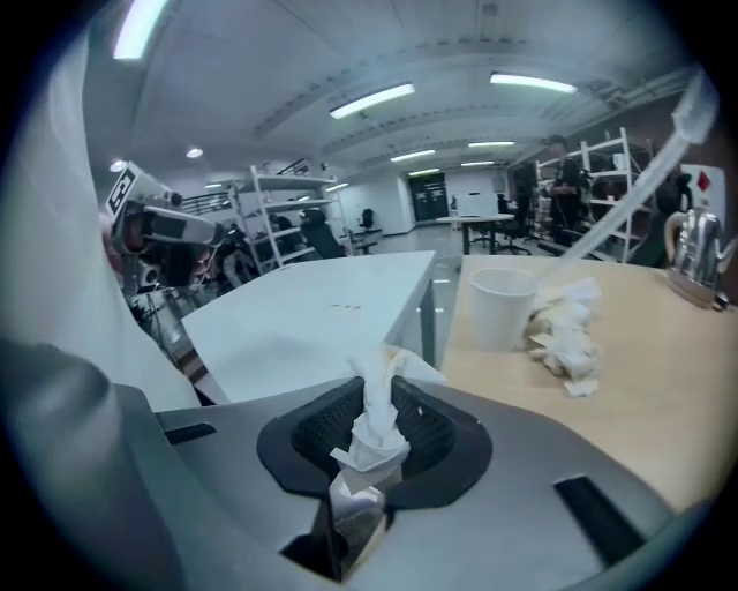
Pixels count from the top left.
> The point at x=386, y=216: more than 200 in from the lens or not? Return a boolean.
True
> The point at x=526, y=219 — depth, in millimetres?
2095 mm.
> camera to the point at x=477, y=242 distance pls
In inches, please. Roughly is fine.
140 in.
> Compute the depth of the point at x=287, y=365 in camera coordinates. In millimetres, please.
198 mm.
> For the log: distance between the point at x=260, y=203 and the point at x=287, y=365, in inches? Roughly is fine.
102 in.
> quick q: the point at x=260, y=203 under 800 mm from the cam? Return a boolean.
False
